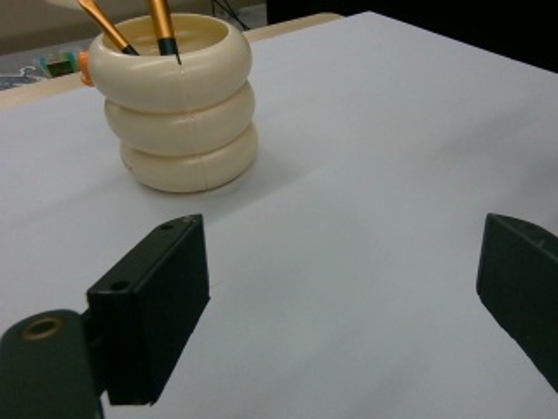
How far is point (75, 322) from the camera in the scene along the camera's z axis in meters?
0.07

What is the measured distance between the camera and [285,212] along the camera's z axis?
0.27 m

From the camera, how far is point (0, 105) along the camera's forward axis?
434 mm

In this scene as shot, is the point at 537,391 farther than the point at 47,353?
Yes

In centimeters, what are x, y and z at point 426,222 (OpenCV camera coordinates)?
(10.4, 0.9, 25.7)

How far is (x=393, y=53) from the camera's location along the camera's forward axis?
0.48 m

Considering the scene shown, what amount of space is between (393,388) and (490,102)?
0.33 m

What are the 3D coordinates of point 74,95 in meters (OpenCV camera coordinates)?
(-0.209, -0.118, 0.408)

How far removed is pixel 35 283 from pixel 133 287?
0.656 ft

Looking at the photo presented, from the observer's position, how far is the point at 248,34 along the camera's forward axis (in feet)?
1.94

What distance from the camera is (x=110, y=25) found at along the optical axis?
249 mm

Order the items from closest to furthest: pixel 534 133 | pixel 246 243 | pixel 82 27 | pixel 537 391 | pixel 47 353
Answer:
pixel 47 353 < pixel 537 391 < pixel 246 243 < pixel 534 133 < pixel 82 27

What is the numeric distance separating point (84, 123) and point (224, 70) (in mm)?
196

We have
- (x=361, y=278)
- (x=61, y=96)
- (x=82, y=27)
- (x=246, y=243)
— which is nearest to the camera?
(x=361, y=278)

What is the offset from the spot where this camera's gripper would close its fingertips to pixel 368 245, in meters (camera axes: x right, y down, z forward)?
(0.039, 0.016, 0.132)

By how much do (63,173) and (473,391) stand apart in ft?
1.03

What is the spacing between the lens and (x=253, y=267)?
9.22 inches

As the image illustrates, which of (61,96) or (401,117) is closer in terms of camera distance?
(401,117)

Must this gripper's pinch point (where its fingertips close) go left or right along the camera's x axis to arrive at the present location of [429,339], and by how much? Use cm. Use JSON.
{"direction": "right", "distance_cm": 6.0}

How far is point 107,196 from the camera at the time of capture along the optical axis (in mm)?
288

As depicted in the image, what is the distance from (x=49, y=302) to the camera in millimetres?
221

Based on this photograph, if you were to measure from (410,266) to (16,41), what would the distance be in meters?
1.57

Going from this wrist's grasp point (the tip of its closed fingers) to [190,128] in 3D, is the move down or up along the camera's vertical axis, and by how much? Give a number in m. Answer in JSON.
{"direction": "up", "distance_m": 0.058}

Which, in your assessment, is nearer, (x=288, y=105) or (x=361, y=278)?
(x=361, y=278)

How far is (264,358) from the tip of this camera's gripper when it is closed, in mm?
108

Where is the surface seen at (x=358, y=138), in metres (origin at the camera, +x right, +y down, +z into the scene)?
(0.072, -0.064, 0.336)

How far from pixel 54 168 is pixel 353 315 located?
259 mm
